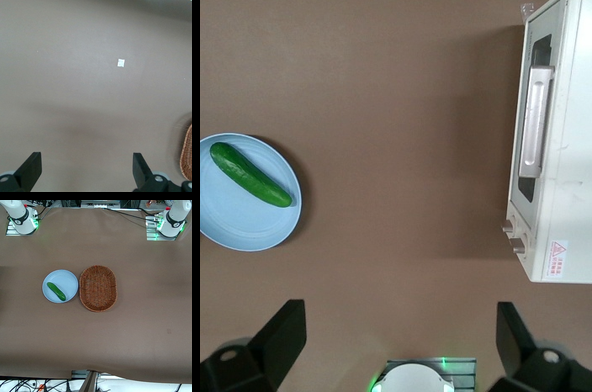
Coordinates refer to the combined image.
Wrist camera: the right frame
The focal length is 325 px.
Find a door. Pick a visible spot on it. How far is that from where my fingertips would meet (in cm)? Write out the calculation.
Where the fingertips would meet: at (407, 302), depth ~ 15.5 cm
Door: at (537, 124), depth ~ 39.1 cm
Ahead = object depth - fingertip depth = 39.1 - 15.5 = 23.6 cm
Right of the fingertips ~ 14.3 cm
Down from the fingertips ~ -13.4 cm
Total distance = sqrt(ahead**2 + right**2 + down**2) = sqrt(23.6**2 + 14.3**2 + (-13.4)**2) = 30.7 cm
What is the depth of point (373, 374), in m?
0.74
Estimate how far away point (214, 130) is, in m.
0.58
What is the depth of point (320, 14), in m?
0.53
